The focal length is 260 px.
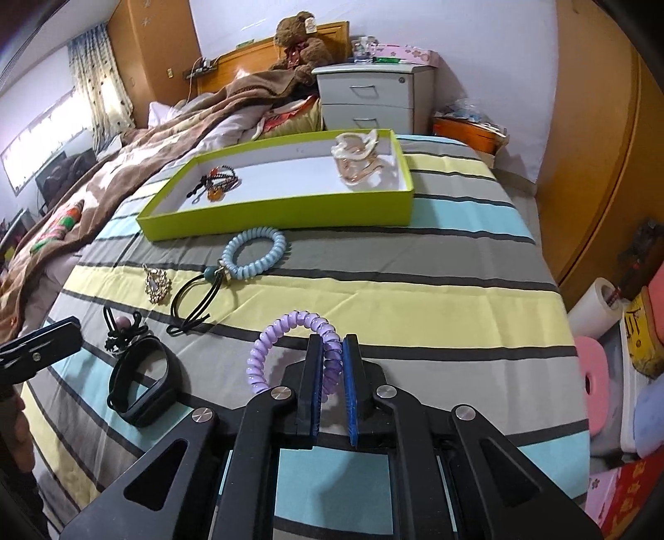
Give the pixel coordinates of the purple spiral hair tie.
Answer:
(286, 345)

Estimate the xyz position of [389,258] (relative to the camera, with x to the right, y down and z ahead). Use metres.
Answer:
(0.042, -0.015, 0.179)

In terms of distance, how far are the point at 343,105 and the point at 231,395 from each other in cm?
105.4

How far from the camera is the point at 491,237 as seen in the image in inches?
7.09

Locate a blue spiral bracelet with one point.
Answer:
[255,251]

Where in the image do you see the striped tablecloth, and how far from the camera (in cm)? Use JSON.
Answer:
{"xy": [415, 291], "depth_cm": 15.8}

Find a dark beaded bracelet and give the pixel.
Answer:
(218,183)

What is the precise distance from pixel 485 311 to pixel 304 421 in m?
0.130

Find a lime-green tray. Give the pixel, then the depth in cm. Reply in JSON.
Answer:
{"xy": [291, 216], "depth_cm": 19.9}

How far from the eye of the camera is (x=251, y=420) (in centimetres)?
6.5

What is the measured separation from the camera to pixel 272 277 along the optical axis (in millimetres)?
181

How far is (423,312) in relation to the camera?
0.485ft

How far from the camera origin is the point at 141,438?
0.351ft

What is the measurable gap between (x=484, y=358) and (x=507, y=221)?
14.1cm

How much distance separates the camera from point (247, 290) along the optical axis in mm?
176

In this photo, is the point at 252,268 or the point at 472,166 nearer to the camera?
the point at 252,268

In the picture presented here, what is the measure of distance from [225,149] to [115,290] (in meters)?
0.231

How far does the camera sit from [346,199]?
18.2 centimetres

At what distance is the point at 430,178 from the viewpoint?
0.243m

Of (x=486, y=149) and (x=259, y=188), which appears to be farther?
(x=486, y=149)

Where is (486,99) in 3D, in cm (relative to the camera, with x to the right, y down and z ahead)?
(75.7, -87.2, 83.5)

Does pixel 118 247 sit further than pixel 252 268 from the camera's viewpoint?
Yes
